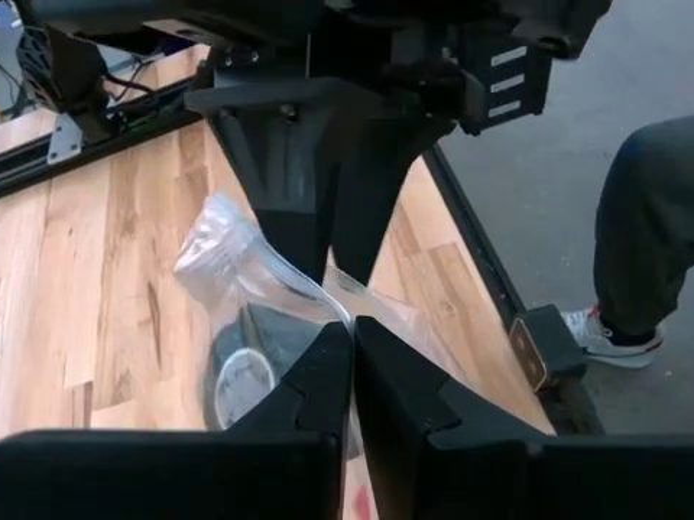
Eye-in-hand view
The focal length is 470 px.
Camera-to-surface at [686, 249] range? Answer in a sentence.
From the viewpoint of this photo, the surface at [686, 249] is 76.9 cm away.
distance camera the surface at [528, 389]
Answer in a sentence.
The camera sees the surface at [528, 389] at a depth of 35.0 cm.
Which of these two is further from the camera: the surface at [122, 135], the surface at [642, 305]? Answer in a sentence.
Of the surface at [122, 135] and the surface at [642, 305], the one farther from the camera is the surface at [642, 305].
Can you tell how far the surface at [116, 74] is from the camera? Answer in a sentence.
Along the camera's viewing axis, the surface at [116, 74] is 67.0 cm out.
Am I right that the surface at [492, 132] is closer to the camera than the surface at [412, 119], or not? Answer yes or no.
no
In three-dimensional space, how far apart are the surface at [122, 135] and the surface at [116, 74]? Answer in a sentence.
In the real scene, the surface at [122, 135] and the surface at [116, 74] are separated by 13.1 cm, point to point.
